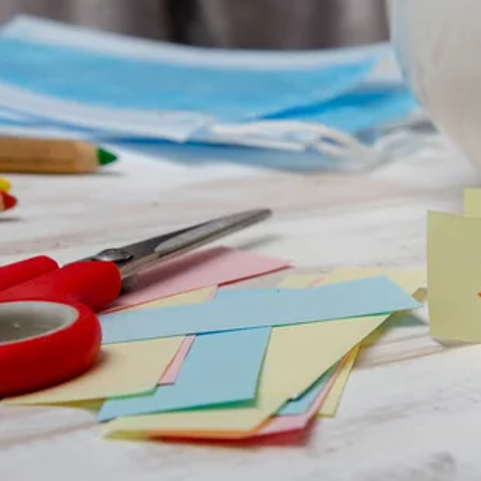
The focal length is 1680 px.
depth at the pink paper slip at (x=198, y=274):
531 mm
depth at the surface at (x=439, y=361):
470 mm
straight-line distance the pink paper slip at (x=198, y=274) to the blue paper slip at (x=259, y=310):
50 mm
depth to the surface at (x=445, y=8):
563 mm
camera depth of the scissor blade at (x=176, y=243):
531 mm
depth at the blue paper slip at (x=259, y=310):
488 mm
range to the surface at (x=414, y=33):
589 mm
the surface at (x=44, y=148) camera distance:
694 mm
